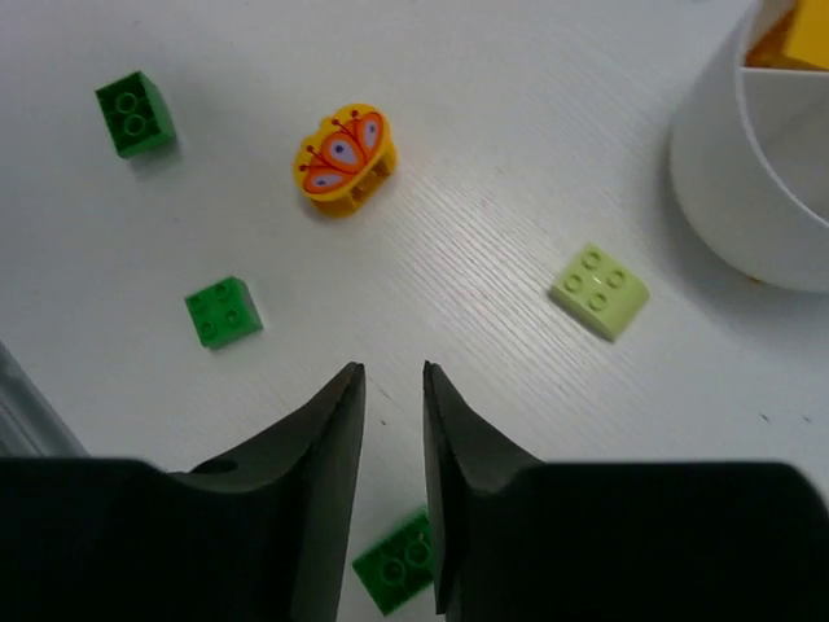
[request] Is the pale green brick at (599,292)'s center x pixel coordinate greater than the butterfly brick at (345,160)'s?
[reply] yes
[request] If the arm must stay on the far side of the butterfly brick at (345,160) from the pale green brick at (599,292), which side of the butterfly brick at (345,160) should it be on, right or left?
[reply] left
